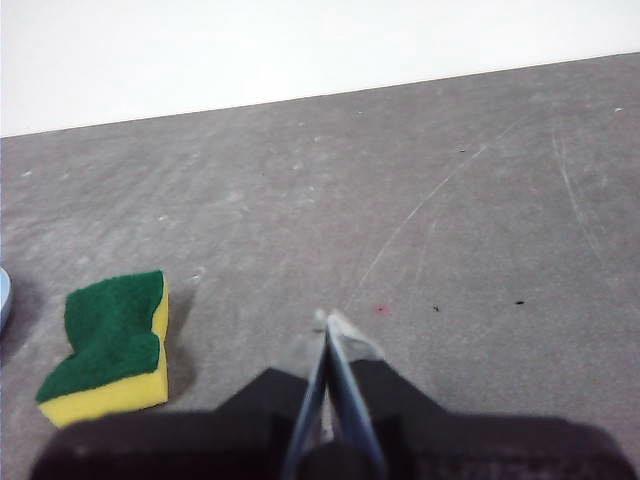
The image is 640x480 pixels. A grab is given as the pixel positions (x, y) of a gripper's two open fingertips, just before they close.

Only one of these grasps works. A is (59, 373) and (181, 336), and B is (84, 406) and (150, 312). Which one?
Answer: A

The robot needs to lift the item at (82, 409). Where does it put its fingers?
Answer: [[60, 355], [180, 332]]

